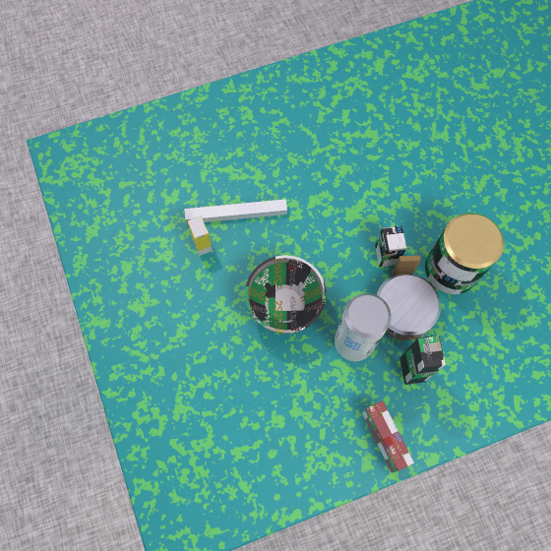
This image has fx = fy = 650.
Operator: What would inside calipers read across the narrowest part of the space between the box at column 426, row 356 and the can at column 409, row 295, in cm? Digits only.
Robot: 2.1
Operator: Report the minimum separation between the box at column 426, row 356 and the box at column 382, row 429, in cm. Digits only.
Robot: 4.6
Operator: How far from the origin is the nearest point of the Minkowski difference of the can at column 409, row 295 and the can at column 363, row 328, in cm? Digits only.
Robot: 1.2
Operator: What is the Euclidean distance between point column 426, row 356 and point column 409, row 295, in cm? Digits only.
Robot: 12.3
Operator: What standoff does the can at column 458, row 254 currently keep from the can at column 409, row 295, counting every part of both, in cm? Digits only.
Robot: 1.2
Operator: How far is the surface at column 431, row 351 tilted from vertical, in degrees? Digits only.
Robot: 90
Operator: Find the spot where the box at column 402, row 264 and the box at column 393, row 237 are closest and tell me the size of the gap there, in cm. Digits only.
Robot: 0.8
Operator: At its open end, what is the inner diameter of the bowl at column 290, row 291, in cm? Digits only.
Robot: 9.6
